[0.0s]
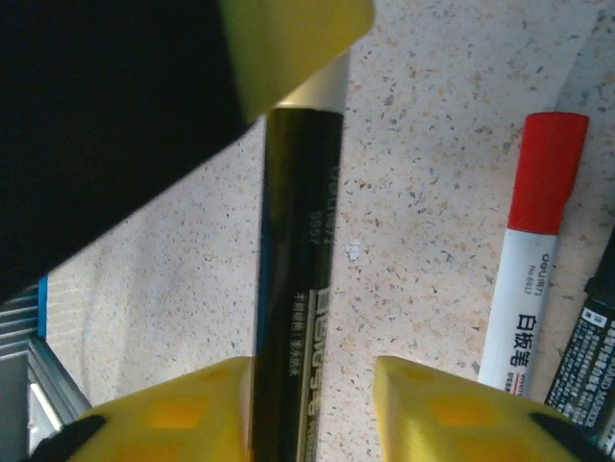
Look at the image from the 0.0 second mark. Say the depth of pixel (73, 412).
Roughly 469 millimetres.
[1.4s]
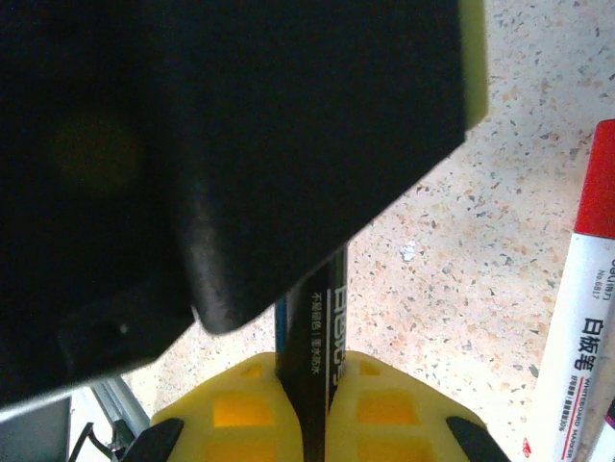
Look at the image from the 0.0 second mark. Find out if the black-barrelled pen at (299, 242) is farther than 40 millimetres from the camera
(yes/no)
yes
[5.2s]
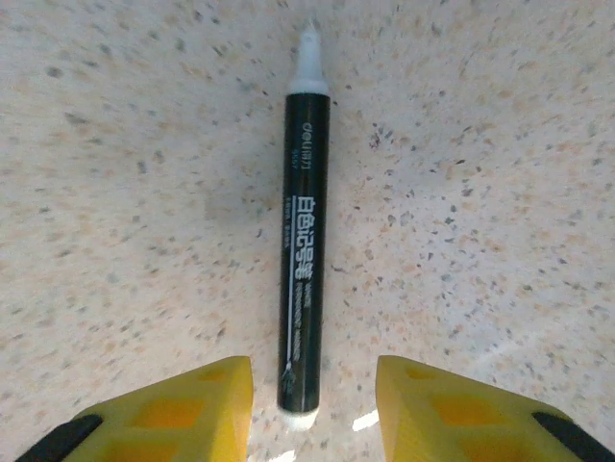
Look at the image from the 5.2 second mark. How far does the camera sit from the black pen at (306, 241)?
Approximately 119 millimetres.
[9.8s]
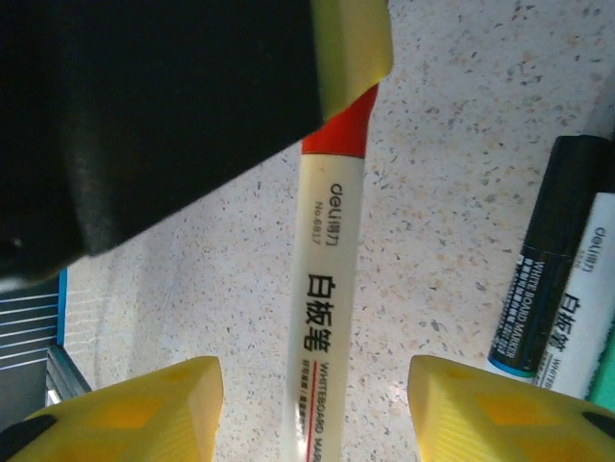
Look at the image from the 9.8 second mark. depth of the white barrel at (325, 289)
The camera is 87 millimetres from the white barrel at (325, 289).
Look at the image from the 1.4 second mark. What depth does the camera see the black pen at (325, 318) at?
Maybe 73 millimetres.
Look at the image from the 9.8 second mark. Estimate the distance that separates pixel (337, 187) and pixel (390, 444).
Close to 150 millimetres.
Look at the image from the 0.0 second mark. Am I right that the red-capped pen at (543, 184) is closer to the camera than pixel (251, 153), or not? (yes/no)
yes
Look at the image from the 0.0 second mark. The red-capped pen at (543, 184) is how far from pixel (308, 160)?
The distance is about 92 millimetres.
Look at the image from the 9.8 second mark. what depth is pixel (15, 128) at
Pixel (15, 128) sits about 36 millimetres away.
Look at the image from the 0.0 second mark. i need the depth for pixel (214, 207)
It's about 253 millimetres away.
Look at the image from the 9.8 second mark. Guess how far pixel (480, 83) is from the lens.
Pixel (480, 83) sits about 148 millimetres away.
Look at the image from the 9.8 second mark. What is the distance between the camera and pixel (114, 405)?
It's roughly 71 millimetres from the lens.
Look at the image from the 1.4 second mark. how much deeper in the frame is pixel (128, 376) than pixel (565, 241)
Just about 319 millimetres.
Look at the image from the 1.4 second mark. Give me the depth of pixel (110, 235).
37 millimetres or so.
